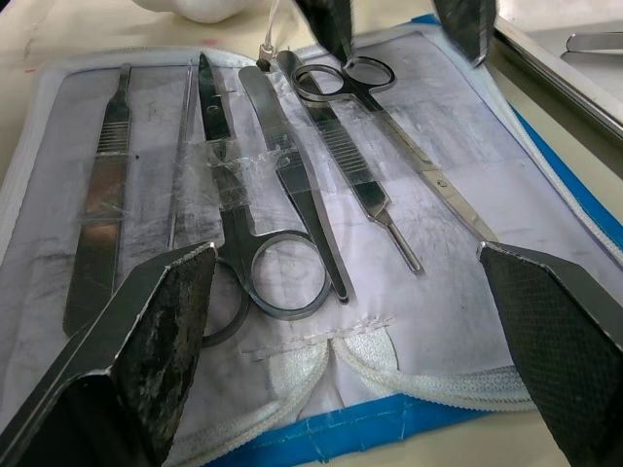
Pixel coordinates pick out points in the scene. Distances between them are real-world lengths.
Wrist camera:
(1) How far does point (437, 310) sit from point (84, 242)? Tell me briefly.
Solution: That's roughly 9.8 centimetres.
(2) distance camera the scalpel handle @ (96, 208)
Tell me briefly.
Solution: Roughly 11.7 centimetres.
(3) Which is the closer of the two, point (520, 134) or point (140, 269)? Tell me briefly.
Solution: Point (140, 269) is closer to the camera.
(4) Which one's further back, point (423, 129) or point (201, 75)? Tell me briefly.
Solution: Point (201, 75) is the more distant one.
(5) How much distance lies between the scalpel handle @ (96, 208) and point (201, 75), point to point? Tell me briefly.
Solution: I'd say 7.9 centimetres.
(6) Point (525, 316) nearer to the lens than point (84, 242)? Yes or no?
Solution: yes
